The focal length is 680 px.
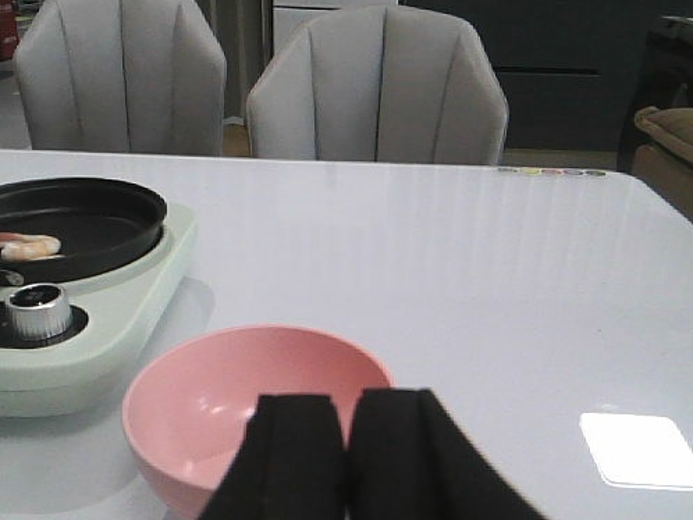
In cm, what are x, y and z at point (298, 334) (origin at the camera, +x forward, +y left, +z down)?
(39.4, 2.8, 4.3)

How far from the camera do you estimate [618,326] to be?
53.4cm

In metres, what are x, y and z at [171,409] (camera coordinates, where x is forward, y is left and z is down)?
(0.379, 0.097, 0.083)

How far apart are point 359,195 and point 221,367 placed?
1.393 ft

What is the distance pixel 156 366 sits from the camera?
37.4 centimetres

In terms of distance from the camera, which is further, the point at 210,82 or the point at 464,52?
the point at 210,82

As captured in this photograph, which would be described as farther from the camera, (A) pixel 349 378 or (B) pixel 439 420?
(A) pixel 349 378

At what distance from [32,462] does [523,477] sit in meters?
0.27

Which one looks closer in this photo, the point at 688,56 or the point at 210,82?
the point at 210,82

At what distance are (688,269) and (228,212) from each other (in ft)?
1.47

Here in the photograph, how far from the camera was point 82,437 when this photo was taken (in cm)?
39.0

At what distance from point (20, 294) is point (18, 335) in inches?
0.95

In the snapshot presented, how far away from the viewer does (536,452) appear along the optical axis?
1.305 ft

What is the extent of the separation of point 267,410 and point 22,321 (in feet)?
1.02

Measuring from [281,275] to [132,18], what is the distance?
137.8 centimetres

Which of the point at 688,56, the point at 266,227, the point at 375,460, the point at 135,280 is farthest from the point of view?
the point at 688,56

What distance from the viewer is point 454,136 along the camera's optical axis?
128.5cm

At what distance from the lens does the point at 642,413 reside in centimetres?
43.5

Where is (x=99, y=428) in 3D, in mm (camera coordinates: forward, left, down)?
(398, 144, 98)

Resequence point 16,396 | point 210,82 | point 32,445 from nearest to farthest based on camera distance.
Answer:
1. point 16,396
2. point 32,445
3. point 210,82

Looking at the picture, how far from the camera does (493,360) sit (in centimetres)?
48.3

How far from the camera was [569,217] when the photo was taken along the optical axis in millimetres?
744

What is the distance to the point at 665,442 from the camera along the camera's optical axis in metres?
0.41
